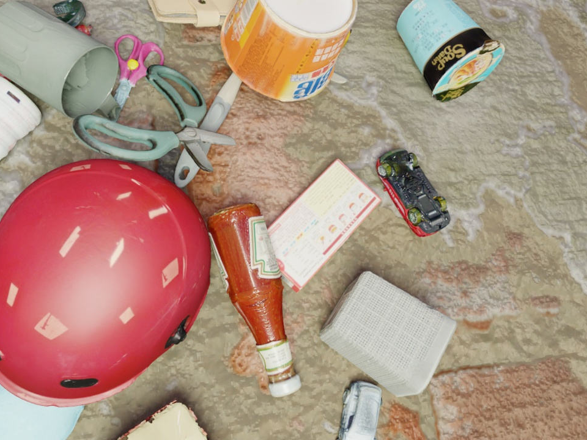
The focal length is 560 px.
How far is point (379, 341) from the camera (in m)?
0.572
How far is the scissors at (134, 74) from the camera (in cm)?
67.1
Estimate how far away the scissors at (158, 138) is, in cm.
60.4
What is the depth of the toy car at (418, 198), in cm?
70.1
